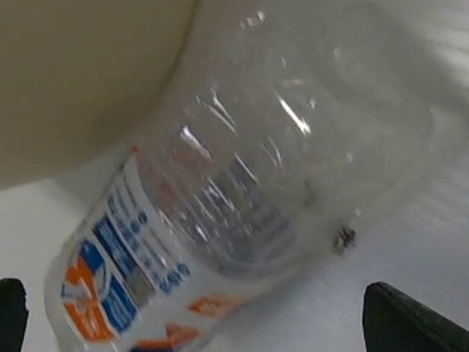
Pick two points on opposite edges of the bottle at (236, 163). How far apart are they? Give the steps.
Actual size ≈ 15.6 cm
Edge pixels: (46, 305), (384, 54)
Size in the image = √((384 - 46)² + (305 - 54)²) = 421 px
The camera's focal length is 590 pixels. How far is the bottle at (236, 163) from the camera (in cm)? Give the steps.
Depth = focal length × actual size / size in the image = 590 × 15.6 / 421 = 21.9 cm
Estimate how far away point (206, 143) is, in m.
0.20
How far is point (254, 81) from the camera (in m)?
0.22
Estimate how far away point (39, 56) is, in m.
0.18
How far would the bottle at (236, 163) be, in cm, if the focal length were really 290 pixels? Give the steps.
Depth = focal length × actual size / size in the image = 290 × 15.6 / 421 = 10.7 cm
